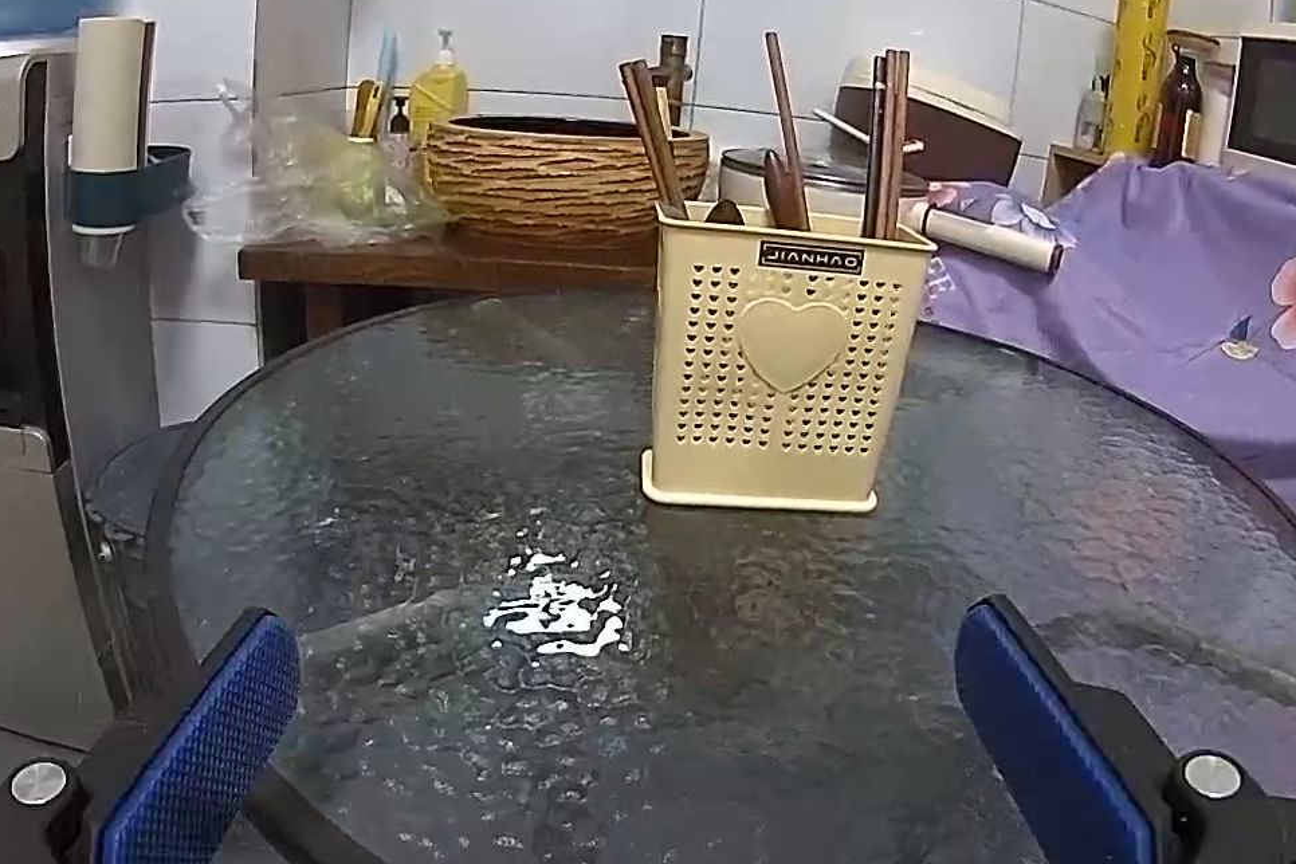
What's the distance from my viewpoint to the cream perforated utensil holder?
Answer:
About 0.411 metres.
Tell me if the cream perforated utensil holder would slide into a 0.06 metres opening without touching the sides. (Y/N)
Answer:
N.
In the actual world, the woven basin at 566,180 is how far from the cream perforated utensil holder at 782,337?
Answer:
About 0.594 metres.
Range to the woven basin?
Answer:
About 0.948 metres.
